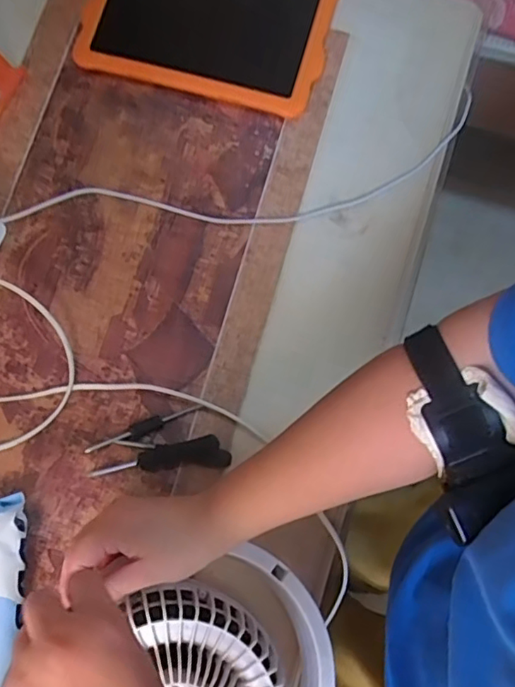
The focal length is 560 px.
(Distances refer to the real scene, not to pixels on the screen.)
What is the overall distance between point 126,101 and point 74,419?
0.366 meters

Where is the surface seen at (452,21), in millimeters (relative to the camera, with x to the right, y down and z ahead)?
(222, -366, 746)

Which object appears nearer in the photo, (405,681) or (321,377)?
(405,681)

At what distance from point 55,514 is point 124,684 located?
30.5 cm

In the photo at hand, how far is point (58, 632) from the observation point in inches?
9.57

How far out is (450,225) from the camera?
1.673 m

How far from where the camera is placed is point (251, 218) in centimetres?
62.7

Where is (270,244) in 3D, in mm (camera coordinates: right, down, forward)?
(11, -100, 619)

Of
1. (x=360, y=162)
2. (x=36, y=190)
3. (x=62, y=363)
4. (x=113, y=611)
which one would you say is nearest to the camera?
(x=113, y=611)

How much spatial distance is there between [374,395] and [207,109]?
0.461 m

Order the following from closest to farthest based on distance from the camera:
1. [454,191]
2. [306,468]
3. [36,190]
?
[306,468] < [36,190] < [454,191]

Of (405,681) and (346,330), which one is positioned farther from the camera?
(346,330)

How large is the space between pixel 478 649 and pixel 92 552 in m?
0.239

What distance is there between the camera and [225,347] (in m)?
0.576

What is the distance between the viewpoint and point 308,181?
653mm

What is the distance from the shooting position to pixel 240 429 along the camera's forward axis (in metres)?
0.547

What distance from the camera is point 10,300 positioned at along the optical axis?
1.885 ft

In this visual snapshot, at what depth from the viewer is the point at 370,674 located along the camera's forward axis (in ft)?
1.808

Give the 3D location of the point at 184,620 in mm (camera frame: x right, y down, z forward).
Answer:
(-50, 193, 367)

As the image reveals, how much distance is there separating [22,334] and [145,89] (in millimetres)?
313

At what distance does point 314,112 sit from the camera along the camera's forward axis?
26.82 inches

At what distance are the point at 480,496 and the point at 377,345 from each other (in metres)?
0.290

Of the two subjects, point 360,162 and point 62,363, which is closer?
point 62,363
